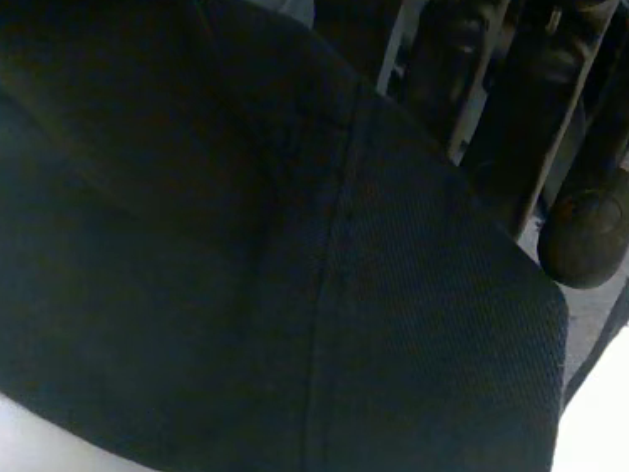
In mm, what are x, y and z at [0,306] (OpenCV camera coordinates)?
(-53, 12, 116)

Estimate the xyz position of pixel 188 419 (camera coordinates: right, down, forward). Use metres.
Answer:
(-0.022, 0.032, 0.116)

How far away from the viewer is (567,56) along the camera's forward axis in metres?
0.12

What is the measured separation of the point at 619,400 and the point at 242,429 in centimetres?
14.8

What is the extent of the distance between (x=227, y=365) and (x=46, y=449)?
0.04 metres

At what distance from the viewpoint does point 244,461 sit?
0.380 ft

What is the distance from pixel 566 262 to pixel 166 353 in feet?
0.23

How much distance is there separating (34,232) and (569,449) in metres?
0.15

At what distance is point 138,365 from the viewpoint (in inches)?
4.56

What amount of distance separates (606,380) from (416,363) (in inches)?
5.22

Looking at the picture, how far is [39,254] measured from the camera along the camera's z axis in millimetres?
115

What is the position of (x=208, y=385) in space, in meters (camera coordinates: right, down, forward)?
(-0.018, 0.026, 0.115)

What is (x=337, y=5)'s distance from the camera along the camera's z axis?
0.447 ft

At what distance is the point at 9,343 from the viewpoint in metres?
0.12

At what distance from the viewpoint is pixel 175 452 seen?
117mm

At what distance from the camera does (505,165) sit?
0.12 metres

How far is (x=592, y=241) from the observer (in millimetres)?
107
